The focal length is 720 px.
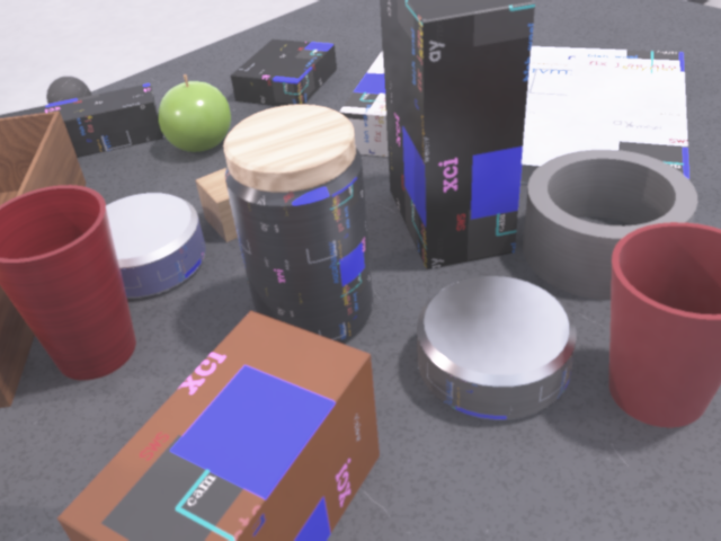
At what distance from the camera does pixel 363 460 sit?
35.6 cm

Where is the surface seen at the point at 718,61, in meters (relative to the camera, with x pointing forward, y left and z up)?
(0.690, -0.333, 0.195)

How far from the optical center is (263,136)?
382 millimetres

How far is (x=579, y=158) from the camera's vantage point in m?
0.49

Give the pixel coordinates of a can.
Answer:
[496, 347]

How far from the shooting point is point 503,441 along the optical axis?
0.38 m

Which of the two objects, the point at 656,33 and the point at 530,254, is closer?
the point at 530,254

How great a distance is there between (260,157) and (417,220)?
151mm

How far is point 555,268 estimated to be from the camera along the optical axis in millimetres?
459

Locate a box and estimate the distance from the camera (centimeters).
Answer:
(284, 72), 68.2 centimeters

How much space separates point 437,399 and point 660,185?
20.9 cm

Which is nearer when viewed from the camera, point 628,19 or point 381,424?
point 381,424

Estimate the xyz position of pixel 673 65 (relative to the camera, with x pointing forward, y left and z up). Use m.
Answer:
(0.650, -0.275, 0.180)

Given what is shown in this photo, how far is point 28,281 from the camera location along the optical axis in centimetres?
36.8

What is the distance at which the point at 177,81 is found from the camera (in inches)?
29.71

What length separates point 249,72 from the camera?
68.9 centimetres

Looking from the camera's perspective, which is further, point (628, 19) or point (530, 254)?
point (628, 19)

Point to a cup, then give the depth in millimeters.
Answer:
[63,280], 374 millimeters

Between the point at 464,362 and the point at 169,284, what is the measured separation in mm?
217

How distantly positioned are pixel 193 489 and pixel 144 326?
0.21 metres
